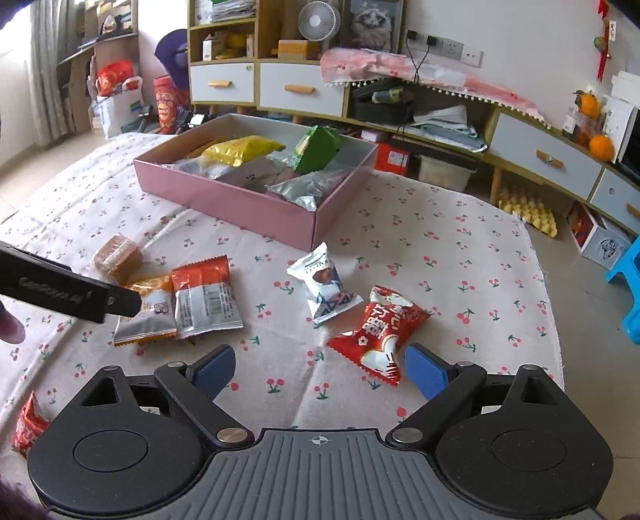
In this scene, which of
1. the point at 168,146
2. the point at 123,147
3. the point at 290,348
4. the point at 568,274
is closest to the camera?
the point at 290,348

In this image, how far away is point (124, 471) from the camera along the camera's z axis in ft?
0.12

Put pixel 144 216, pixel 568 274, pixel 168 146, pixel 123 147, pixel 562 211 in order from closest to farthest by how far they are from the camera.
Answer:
pixel 144 216 < pixel 168 146 < pixel 123 147 < pixel 568 274 < pixel 562 211

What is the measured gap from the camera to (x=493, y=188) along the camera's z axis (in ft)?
3.24

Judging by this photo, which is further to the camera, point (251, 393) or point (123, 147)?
point (123, 147)

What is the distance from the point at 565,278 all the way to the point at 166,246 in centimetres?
113.2

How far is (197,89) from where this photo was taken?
1.11m

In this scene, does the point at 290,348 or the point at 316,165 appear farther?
the point at 316,165

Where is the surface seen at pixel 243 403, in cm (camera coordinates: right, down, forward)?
(-4.8, 7.8, 16.7)

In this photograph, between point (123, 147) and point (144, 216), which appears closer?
point (144, 216)

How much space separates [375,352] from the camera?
18.1 centimetres

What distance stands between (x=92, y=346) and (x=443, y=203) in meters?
0.41

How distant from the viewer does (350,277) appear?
25.0 cm

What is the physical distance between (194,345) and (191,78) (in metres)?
1.41

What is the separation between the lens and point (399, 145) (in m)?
1.01

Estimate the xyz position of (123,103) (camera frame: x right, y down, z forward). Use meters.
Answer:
(-1.190, -1.044, 1.286)

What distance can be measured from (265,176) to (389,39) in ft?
3.70

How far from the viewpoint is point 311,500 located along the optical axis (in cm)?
3.9

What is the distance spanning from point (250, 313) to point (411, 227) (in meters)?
0.20

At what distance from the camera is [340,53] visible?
2.912ft

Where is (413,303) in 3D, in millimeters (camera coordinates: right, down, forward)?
(69, 20, 218)

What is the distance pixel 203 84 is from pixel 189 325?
4.431 feet

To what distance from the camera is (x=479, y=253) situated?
0.28 m
